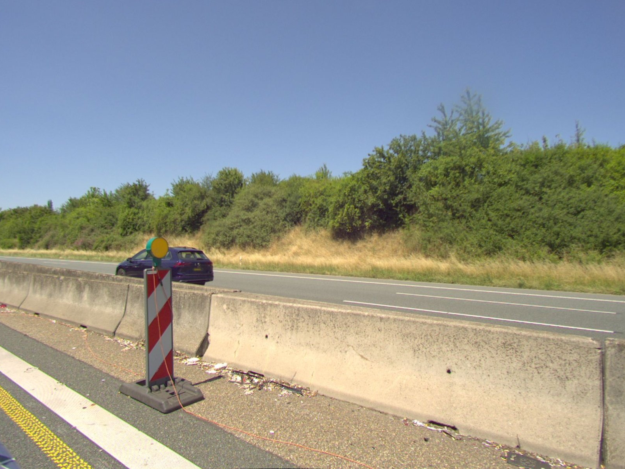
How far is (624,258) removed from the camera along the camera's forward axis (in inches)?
747

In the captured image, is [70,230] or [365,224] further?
[70,230]

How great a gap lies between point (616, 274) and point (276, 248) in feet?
75.6

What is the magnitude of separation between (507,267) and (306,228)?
17129mm

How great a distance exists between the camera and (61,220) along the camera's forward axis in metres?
70.4

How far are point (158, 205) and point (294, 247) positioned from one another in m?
26.7

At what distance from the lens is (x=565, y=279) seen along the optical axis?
1747 cm

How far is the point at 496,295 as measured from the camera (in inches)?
581

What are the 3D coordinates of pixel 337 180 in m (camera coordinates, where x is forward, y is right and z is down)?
(33.22, 2.04, -4.43)

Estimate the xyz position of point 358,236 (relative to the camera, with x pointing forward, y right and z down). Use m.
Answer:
(30.52, 3.47, 0.14)

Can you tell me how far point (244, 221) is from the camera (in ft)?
123

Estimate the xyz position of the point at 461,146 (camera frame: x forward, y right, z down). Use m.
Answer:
(27.00, 10.00, -5.75)

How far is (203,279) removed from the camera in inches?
447

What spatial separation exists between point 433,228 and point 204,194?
28136 mm

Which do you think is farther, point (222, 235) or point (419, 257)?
point (222, 235)

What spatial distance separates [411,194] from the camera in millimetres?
28824

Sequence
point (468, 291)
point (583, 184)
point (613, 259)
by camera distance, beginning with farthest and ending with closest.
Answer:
point (583, 184) > point (613, 259) > point (468, 291)

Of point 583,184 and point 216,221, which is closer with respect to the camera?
point 583,184

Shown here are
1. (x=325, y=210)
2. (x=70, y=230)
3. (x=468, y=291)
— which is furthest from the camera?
(x=70, y=230)

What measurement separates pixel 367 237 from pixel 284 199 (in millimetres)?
10872

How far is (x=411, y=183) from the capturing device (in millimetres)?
29238

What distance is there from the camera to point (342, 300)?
11548 millimetres

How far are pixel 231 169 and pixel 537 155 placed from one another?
101ft
